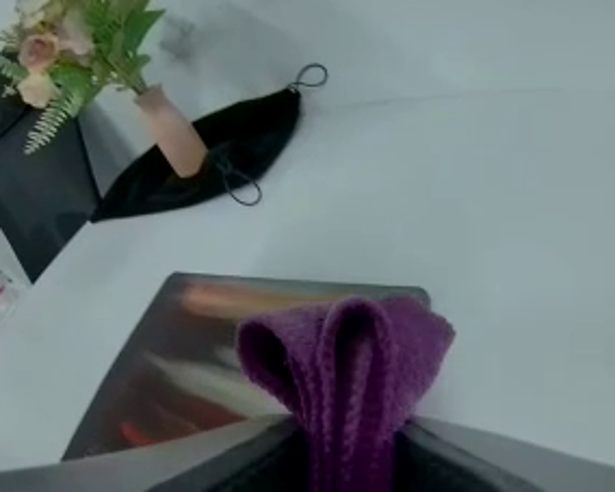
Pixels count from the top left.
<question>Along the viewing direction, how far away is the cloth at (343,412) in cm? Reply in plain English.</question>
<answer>The estimated depth of the cloth at (343,412) from the camera is 8.4 cm.</answer>
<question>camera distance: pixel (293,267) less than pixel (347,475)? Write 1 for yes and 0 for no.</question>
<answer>0</answer>
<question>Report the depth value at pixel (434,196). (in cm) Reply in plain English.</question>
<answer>The depth of pixel (434,196) is 25.7 cm.</answer>
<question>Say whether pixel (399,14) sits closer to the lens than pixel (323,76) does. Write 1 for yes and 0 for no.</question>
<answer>1</answer>
